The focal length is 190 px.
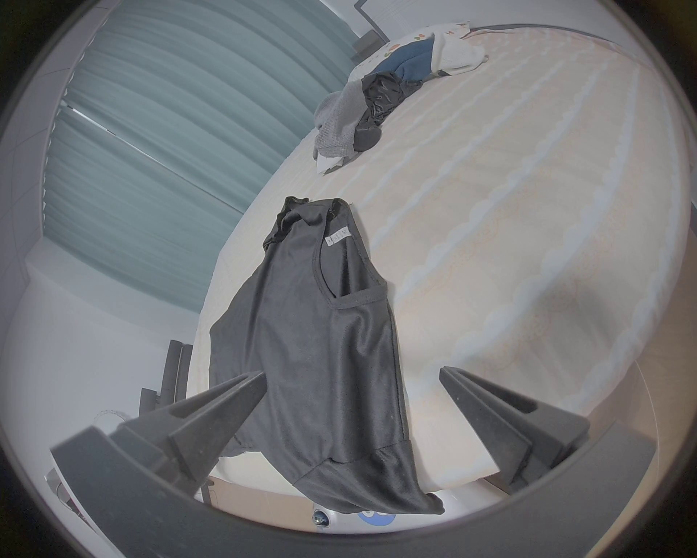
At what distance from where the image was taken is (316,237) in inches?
11.63

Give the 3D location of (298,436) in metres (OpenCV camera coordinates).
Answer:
(-0.054, 0.172, 0.165)

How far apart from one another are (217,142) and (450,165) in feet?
5.367

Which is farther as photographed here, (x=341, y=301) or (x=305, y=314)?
(x=305, y=314)

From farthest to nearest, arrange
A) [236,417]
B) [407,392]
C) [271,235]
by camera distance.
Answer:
[271,235]
[407,392]
[236,417]

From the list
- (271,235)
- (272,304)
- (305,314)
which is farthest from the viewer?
(271,235)

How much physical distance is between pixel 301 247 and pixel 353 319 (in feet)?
0.636

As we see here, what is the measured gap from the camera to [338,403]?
0.140 metres

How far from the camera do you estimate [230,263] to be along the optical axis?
2.579ft

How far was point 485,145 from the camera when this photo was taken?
0.154m

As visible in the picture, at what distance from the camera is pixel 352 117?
0.308 metres

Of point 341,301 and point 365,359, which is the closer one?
point 365,359

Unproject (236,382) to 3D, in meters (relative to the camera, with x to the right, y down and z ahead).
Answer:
(-0.050, 0.047, 0.071)

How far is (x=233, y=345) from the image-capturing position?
0.364 meters

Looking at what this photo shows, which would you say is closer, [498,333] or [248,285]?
[498,333]

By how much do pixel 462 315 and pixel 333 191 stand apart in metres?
0.311

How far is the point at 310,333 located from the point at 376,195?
0.664ft

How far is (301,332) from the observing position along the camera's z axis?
231 millimetres

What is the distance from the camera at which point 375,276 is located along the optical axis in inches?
7.55

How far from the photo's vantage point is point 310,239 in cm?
30.7

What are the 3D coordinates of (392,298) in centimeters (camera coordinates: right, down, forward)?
(4.1, 1.8, 17.1)

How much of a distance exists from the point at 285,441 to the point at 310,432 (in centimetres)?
4.8

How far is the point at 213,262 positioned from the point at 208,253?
0.402 ft
